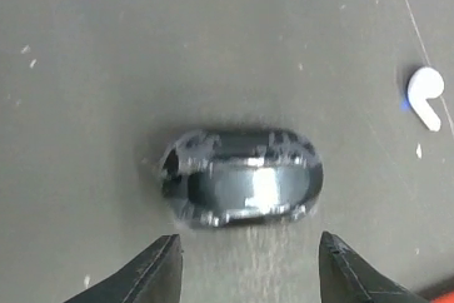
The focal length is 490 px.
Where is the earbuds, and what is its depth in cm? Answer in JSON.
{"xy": [424, 97], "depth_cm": 23.8}
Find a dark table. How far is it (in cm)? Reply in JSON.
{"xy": [26, 9], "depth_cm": 17.3}
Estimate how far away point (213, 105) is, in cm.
20.3
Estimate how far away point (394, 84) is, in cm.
23.7
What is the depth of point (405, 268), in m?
0.25
